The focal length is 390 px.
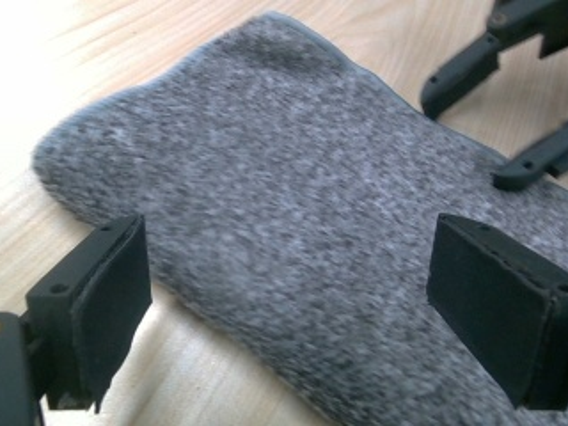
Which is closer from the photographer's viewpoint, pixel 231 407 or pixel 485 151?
pixel 231 407

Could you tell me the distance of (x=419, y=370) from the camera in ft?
0.336

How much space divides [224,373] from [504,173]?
13.6cm

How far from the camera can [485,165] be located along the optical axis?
18.1cm

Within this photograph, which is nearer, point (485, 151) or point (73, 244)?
point (73, 244)

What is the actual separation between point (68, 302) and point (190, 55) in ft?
0.493

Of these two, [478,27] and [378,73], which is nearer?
[378,73]

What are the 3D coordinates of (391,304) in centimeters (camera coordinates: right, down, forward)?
(3.1, 2.7, 11.5)

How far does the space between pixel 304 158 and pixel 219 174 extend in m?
0.038

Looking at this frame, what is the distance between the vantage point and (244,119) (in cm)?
16.6

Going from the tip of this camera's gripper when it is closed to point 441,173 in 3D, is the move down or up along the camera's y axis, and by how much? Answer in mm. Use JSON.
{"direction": "up", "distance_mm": 25}

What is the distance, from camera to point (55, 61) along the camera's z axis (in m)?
0.176

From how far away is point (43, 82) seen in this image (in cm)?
16.6

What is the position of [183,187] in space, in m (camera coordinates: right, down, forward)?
(-0.035, -0.009, 0.131)

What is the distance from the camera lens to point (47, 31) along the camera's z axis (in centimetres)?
18.7

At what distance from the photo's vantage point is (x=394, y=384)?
9.9cm

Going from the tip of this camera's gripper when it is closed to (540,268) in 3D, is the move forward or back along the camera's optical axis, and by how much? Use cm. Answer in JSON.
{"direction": "back", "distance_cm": 4.2}

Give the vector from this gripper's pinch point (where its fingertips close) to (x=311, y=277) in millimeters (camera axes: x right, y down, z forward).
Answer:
(8, 12, 2)

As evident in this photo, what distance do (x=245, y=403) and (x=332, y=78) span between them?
150mm

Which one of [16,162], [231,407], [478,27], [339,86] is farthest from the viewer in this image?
[478,27]

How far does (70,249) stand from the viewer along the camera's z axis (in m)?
0.124

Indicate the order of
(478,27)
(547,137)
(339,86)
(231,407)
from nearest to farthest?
1. (231,407)
2. (547,137)
3. (339,86)
4. (478,27)

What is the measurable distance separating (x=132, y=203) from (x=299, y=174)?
0.209ft

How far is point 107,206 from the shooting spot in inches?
4.79

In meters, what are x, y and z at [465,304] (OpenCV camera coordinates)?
(0.037, 0.019, 0.082)

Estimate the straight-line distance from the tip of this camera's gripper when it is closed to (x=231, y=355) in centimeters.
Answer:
3.8

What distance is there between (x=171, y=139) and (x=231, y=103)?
0.118ft
